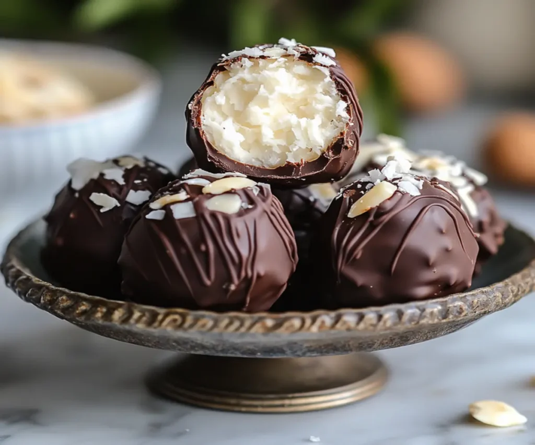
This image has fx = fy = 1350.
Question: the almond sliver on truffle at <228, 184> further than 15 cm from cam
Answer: yes

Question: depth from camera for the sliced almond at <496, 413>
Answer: 30 cm

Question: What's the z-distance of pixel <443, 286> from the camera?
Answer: 29 cm

